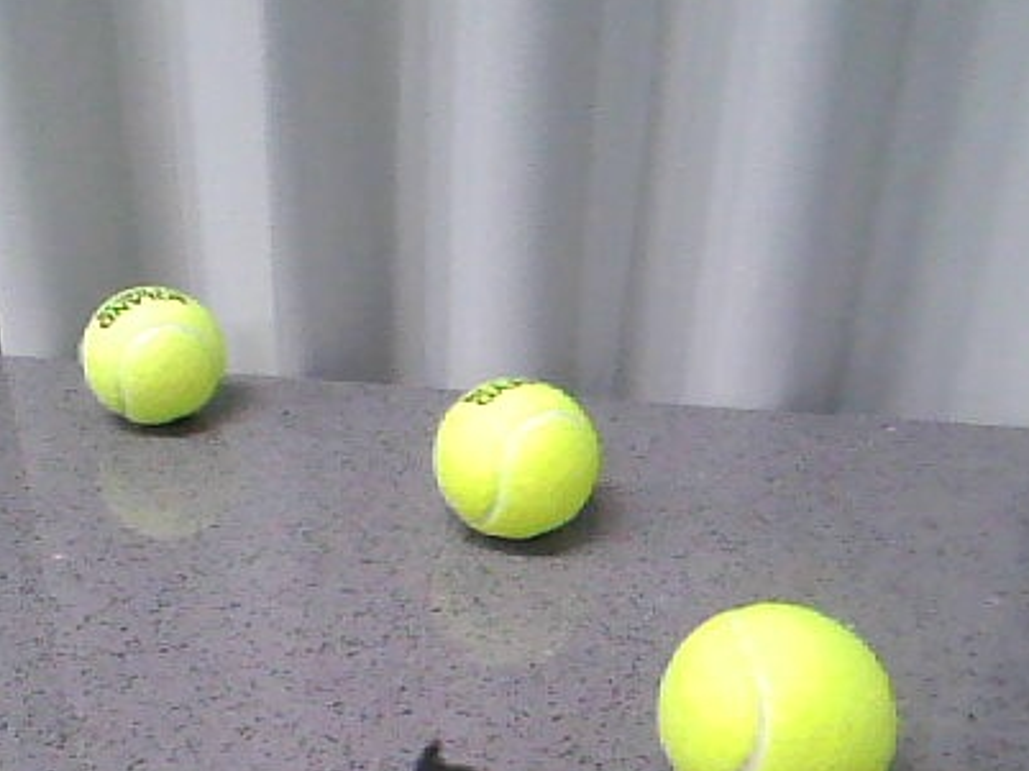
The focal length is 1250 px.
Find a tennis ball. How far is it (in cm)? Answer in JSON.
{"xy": [776, 695], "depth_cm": 34.5}
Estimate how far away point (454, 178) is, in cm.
62.3
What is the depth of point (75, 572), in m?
0.506
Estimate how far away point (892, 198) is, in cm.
60.3
